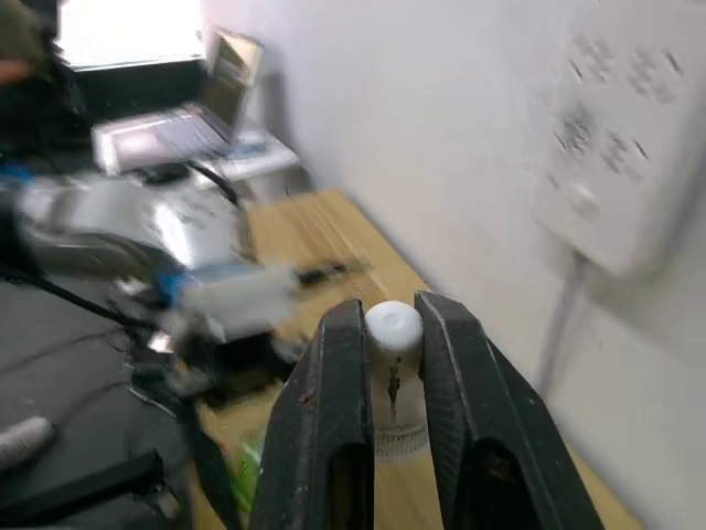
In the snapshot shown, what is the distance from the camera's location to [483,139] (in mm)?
371

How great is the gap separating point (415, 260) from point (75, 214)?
0.40 m

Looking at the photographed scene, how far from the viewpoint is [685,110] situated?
18.2 cm

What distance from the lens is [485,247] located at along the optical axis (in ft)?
1.36

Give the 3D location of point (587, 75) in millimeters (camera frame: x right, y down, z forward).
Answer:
(120, -95, 217)

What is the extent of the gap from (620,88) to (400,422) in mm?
199

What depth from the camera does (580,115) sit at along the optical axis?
0.746 feet

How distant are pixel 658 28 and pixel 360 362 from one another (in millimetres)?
207

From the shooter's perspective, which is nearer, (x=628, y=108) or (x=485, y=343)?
(x=485, y=343)

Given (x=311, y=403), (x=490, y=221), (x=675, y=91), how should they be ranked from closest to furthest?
(x=311, y=403) < (x=675, y=91) < (x=490, y=221)

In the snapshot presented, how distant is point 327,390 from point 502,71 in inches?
13.10

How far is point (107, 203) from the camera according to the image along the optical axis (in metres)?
0.28

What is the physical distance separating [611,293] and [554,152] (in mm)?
110

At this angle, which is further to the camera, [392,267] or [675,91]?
[392,267]

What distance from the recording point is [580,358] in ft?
1.10

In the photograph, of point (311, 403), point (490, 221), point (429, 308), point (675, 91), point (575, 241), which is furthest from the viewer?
point (490, 221)

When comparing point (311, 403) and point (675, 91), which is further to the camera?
point (675, 91)

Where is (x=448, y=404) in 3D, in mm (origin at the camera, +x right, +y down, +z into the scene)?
(15, 23, 69)

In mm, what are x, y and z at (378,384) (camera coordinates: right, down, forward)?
(5, 26, 91)

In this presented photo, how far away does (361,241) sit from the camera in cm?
59.2

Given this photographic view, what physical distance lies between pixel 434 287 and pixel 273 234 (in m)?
0.25

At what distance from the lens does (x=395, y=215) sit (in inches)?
23.45

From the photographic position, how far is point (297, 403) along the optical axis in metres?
0.07
